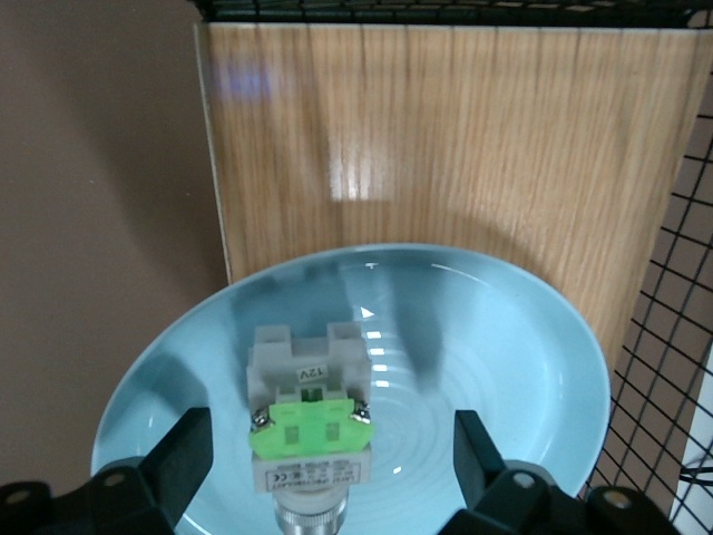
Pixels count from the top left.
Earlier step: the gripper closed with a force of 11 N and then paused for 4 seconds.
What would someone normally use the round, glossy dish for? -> It is normally used for holding or serving food.
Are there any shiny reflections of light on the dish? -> Yes, several bright highlights.
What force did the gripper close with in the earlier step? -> 11 N
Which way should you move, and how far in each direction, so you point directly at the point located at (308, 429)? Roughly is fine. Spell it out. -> Left: five millimetres, then up: twenty millimetres
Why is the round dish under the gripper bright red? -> It's actually light blue.
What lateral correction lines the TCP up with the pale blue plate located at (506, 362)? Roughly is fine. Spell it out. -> Right: sixty-five millimetres
